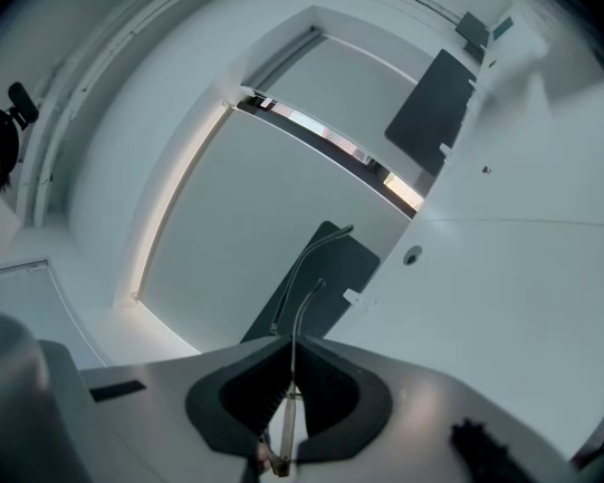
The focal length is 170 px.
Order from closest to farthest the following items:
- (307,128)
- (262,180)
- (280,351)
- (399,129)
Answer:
(280,351) < (399,129) < (262,180) < (307,128)

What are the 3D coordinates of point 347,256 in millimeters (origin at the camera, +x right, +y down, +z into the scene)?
(146, 46, 526)

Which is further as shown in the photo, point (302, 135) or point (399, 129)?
point (302, 135)

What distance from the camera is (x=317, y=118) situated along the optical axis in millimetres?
729

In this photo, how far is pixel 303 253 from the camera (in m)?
0.53

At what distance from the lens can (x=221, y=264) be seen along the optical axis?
71.6 cm

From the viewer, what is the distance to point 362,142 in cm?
72.8

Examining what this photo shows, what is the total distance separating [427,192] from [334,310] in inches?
28.92

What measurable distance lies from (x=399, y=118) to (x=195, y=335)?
51.84 inches

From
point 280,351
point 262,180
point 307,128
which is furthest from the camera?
point 307,128

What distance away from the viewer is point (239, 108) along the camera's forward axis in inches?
28.51

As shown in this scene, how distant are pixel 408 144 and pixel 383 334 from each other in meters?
0.60

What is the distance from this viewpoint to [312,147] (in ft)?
2.32

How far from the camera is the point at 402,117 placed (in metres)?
0.47

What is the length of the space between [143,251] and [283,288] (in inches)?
31.99

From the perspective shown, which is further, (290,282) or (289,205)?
(289,205)

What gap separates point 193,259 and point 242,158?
0.52 metres

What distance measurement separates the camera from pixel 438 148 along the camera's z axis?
485mm

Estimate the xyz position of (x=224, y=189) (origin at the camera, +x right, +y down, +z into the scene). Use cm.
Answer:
(-34.7, -24.1, 71.0)

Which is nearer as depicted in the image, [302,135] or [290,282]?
[290,282]

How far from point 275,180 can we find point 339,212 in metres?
0.31

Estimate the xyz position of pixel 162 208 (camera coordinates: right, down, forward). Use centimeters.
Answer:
(-71.1, -18.1, 70.7)

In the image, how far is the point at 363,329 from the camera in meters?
0.41
